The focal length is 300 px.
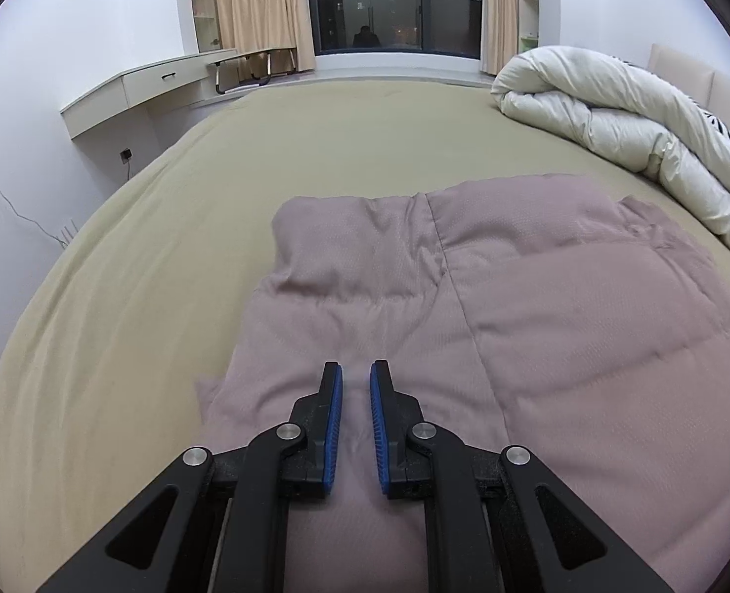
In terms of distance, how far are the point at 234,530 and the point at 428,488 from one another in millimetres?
46

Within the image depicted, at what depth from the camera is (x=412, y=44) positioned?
1969 mm

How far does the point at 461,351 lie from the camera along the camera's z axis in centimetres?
12.4

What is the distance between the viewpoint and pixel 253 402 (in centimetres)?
11.1

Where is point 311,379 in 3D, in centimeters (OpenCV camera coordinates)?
(-2.2, 3.4, 12.0)

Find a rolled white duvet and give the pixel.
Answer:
(626, 121)

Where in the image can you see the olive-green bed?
(142,274)

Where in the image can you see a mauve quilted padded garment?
(488, 323)

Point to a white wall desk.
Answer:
[136,92]

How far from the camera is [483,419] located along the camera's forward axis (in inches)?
4.12

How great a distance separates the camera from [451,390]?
0.374ft

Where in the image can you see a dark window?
[393, 13]

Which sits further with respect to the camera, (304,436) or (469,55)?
(469,55)

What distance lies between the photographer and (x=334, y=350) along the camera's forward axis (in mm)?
130

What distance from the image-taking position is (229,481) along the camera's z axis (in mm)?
59

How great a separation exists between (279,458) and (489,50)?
300.1cm

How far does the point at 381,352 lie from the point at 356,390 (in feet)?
0.070

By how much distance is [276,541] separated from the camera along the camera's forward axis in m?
0.042

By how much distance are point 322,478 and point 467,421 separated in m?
0.064

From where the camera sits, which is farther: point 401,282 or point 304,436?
point 401,282

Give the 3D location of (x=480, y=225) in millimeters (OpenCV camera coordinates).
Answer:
(65, -40, 162)
